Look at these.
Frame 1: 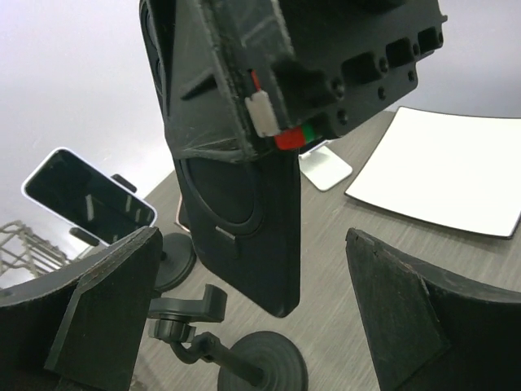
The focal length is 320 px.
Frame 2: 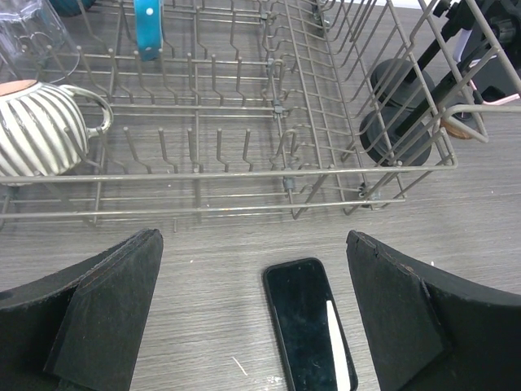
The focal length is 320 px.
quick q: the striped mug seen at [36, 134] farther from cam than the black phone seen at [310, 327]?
no
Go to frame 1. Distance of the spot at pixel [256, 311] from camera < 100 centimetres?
yes
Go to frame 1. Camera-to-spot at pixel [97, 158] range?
66.4 centimetres from the camera.
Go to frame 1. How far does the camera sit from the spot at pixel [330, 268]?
That's 44.1 centimetres.
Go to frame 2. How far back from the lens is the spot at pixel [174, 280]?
It's 36.1 centimetres away.
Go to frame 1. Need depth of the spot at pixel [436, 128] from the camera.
Roughly 50.7 centimetres.
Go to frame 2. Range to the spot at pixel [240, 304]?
I'd estimate 36.2 centimetres.
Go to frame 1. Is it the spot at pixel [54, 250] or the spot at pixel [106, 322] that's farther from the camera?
I think the spot at pixel [54, 250].
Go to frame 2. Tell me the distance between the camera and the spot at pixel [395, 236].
I'd estimate 42.8 centimetres.
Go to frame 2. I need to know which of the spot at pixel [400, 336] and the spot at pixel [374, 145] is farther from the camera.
Farther: the spot at pixel [374, 145]
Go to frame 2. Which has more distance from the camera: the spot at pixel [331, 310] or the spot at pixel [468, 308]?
The spot at pixel [331, 310] sits farther back.
